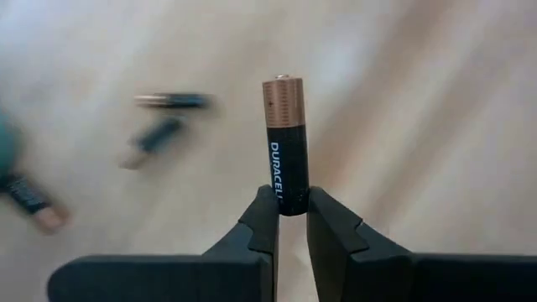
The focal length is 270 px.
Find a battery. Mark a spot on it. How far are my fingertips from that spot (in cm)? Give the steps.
Where the fingertips would meet: at (295, 200), depth ≈ 11.0 cm
Battery: at (282, 89), depth ≈ 8.9 cm
Forward = object depth - fingertip depth = 8.9 - 11.0 = -2.1 cm
Right of the fingertips ≈ -0.6 cm
Down from the fingertips ≈ -4.0 cm
Distance = √(forward² + right² + down²) = √((-2.1)² + (-0.6)² + (-4.0)²) = 4.6 cm
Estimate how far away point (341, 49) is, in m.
0.199
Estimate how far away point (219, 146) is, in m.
0.198
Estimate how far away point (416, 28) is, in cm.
20.2
